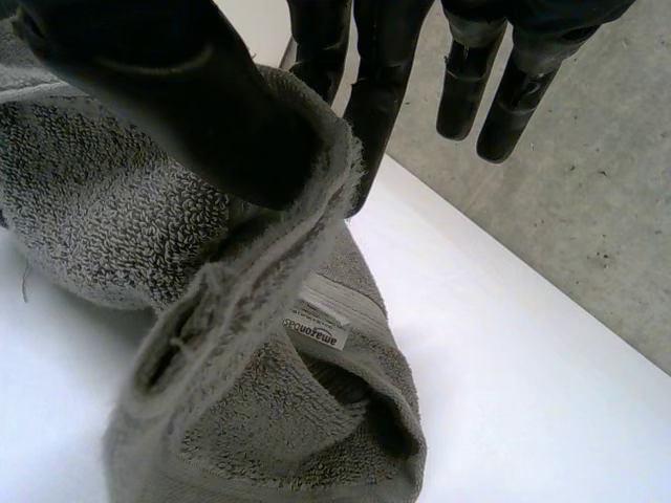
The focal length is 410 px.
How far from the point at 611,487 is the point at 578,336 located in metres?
0.218

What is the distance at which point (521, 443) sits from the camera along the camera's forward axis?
302 mm

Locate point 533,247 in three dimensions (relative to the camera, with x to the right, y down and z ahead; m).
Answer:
(0.313, 0.000, 0.639)

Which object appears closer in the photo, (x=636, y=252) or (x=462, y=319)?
(x=462, y=319)

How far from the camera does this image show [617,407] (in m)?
0.400

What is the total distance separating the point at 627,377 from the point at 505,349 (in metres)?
0.199

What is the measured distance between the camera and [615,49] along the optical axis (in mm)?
554

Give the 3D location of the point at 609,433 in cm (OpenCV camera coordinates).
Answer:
(24.3, 16.2, 35.8)

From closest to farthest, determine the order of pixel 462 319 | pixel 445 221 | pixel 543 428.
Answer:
pixel 543 428 < pixel 462 319 < pixel 445 221

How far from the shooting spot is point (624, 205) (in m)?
0.559

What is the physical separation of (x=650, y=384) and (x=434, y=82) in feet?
1.812

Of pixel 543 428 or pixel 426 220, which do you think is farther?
pixel 426 220

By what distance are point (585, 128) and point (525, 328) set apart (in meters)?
0.332

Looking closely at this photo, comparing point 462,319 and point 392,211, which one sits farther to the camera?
point 392,211

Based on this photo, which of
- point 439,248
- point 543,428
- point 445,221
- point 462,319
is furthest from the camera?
point 445,221

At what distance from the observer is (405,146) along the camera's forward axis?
77.5 cm

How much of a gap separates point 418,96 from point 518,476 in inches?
25.19

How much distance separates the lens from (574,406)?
0.366 meters

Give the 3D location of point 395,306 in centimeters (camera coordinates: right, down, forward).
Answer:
(5.4, 5.0, 35.1)

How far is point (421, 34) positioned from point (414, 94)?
0.105m

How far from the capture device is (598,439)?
34.4cm

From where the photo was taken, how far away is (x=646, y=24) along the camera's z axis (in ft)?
1.745

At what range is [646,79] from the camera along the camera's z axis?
1.757ft
